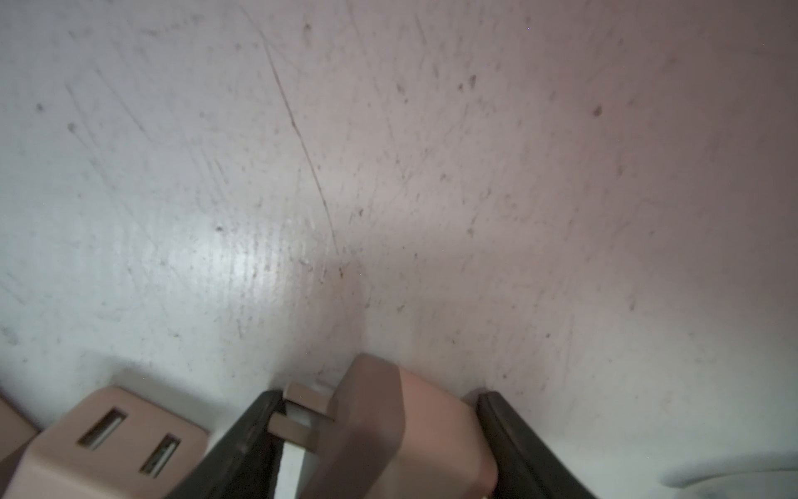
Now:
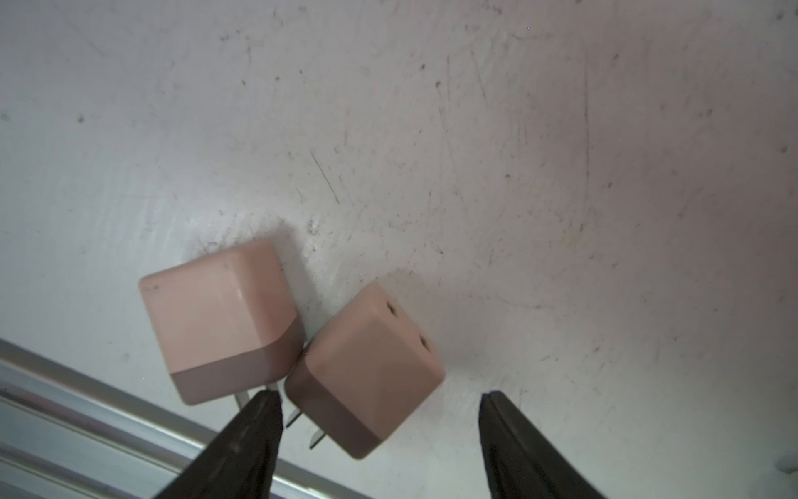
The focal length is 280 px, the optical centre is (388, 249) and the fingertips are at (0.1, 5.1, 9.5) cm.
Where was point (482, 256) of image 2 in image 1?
[229, 330]
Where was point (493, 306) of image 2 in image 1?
[264, 380]
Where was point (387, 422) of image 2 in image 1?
out of view
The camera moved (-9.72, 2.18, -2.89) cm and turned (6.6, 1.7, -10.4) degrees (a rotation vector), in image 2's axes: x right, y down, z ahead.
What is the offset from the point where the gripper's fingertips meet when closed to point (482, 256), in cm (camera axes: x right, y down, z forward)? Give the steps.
In image 1: (229, 330)
Lens distortion: small
Without the rotation = (229, 330) rotated by (-6.6, -1.7, 10.4) degrees = (196, 335)
Parallax in x = 196 - 482 = -286 px
Pixels from centre = 196 - 388 = -192 px
Depth = (focal length * move right - pixels from centre * move ahead) / parallax = (280 * (-9.72) - (-192) * (-2.89)) / (-286) = (-2721.6 - 554.88) / (-286) = -3276.48 / (-286) = 11.5 cm
Right of the camera = (x - centre x) * depth / focal length = (482 - 388) * 11.5 / 280 = 3.9 cm
Down from the camera = (y - centre y) * depth / focal length = (256 - 249) * 11.5 / 280 = 0.3 cm
Offset = (right, down, depth) - fingertips = (3.9, 0.3, 11.5) - (0.1, 5.1, 9.5) = (3.8, -4.8, 2.0) cm
Would closing now pinch that exact spot? no
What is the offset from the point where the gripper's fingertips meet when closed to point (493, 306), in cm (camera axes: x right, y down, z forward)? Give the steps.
In image 1: (264, 380)
Lens distortion: small
Without the rotation = (264, 380) rotated by (-6.6, -1.7, 10.4) degrees = (220, 396)
Parallax in x = 220 - 493 = -273 px
Pixels from centre = 220 - 388 = -168 px
Depth = (focal length * move right - pixels from centre * move ahead) / parallax = (280 * (-9.72) - (-168) * (-2.89)) / (-273) = (-2721.6 - 485.52) / (-273) = -3207.12 / (-273) = 11.7 cm
Right of the camera = (x - centre x) * depth / focal length = (493 - 388) * 11.7 / 280 = 4.4 cm
Down from the camera = (y - centre y) * depth / focal length = (306 - 249) * 11.7 / 280 = 2.4 cm
Offset = (right, down, depth) - fingertips = (4.4, 2.4, 11.7) - (0.1, 5.1, 9.5) = (4.3, -2.7, 2.2) cm
Would closing now pinch that exact spot? no
